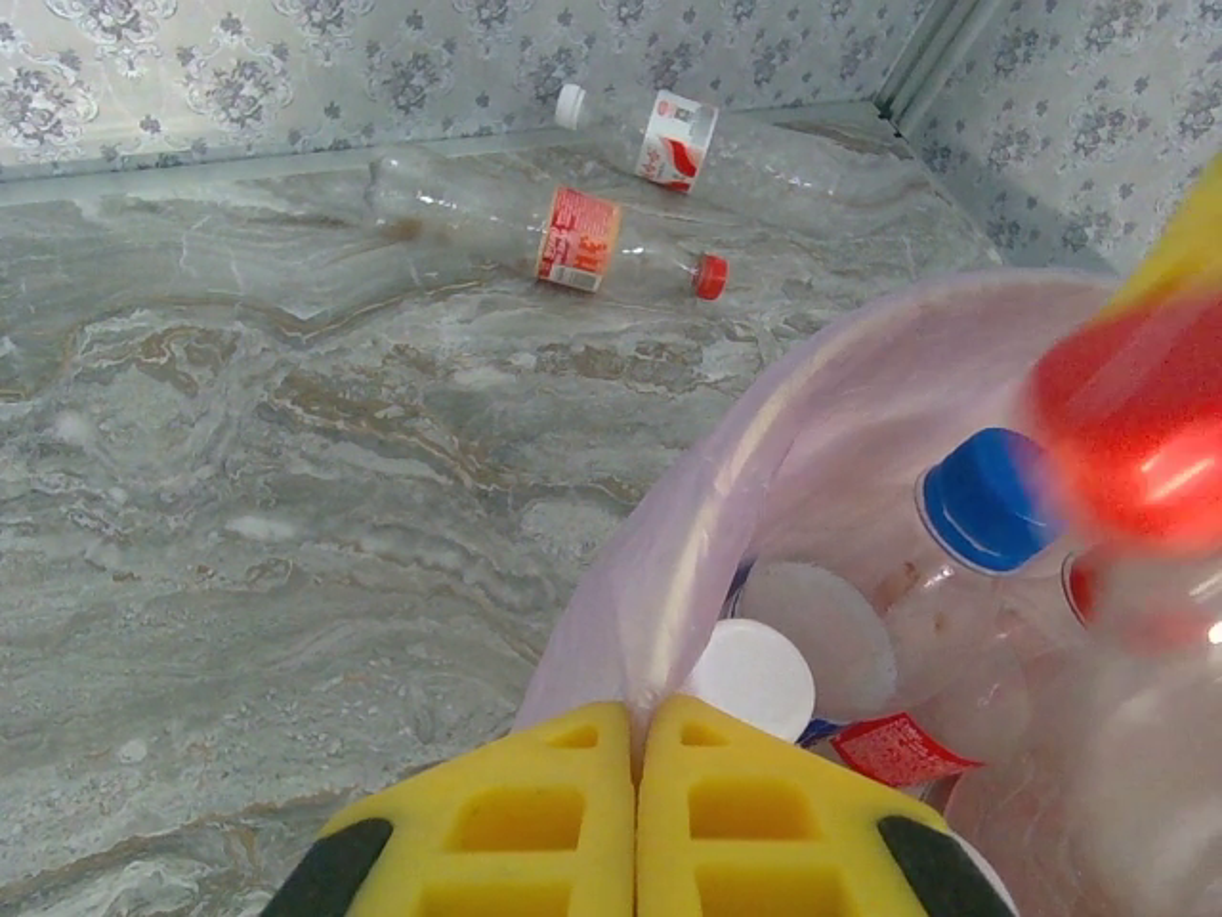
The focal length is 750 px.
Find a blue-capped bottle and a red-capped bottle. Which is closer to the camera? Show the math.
Blue-capped bottle: pixel (990, 501), depth ≈ 17.0 cm
Red-capped bottle: pixel (573, 234), depth ≈ 47.4 cm
Compare the depths: 17.0 < 47.4
Closer: blue-capped bottle
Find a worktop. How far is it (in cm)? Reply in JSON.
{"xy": [287, 516], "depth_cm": 39.2}
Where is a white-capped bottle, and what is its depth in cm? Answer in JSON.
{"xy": [669, 138], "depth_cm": 56.6}
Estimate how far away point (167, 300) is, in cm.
43.6
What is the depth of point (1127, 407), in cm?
8.9
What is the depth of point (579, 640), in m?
0.11
